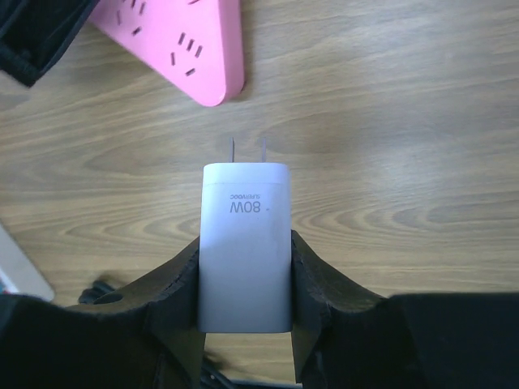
In terms of distance from the viewer, the pink power strip is, compared with the adapter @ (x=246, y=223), farther.
Vertical direction of the adapter from the pink power strip in the frame: down
